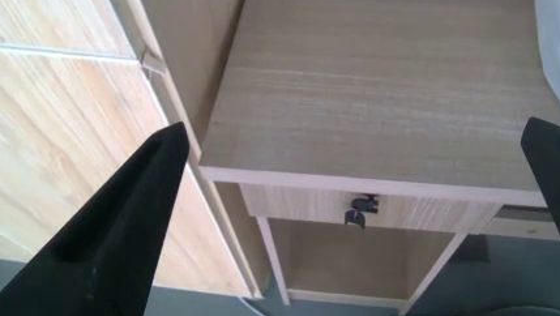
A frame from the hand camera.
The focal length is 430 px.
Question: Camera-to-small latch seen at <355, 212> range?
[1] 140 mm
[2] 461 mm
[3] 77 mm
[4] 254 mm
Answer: [2] 461 mm

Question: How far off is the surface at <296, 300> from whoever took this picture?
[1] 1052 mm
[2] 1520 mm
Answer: [1] 1052 mm

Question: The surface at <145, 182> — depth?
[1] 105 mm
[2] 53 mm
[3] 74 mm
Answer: [1] 105 mm

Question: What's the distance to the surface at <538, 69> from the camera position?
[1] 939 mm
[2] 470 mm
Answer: [2] 470 mm

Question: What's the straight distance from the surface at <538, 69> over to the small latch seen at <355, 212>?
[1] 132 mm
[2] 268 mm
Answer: [2] 268 mm

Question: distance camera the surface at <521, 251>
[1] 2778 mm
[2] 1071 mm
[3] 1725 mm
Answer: [2] 1071 mm

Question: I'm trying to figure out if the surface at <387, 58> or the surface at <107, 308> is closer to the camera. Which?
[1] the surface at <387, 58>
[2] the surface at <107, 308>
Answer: [2] the surface at <107, 308>

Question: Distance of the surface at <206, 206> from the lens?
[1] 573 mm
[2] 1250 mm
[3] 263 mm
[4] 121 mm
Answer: [1] 573 mm

